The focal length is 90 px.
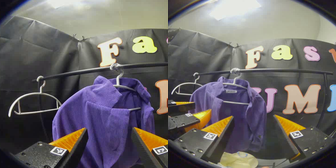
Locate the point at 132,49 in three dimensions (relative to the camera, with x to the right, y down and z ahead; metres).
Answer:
(0.417, -0.370, 0.685)

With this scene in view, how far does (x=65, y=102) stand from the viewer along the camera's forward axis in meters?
0.215

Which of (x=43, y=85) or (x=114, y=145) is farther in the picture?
(x=43, y=85)

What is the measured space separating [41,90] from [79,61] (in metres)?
0.725

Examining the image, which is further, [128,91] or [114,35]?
[114,35]

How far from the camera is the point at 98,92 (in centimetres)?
22.6

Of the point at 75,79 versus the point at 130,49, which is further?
the point at 75,79

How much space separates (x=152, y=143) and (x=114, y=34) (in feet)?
3.637

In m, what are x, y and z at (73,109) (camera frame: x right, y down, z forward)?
(-0.027, 0.069, 0.214)

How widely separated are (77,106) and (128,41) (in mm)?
864

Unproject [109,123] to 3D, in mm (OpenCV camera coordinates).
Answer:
(53, 100, 180)

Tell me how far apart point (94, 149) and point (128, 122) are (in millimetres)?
126

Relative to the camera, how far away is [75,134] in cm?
11.6

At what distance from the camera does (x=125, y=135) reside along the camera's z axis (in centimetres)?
14.9

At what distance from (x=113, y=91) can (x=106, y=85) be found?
0.082 ft

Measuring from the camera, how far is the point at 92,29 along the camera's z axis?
3.627ft

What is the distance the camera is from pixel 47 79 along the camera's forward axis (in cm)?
41.0

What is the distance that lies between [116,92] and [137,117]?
191mm

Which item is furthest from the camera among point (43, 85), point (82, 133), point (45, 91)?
point (45, 91)

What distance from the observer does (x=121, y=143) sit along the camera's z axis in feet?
0.495

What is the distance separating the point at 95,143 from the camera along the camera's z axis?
0.182 metres

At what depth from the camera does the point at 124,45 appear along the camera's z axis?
74.3cm

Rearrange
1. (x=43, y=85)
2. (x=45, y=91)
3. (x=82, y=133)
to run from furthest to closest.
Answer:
(x=45, y=91) → (x=43, y=85) → (x=82, y=133)
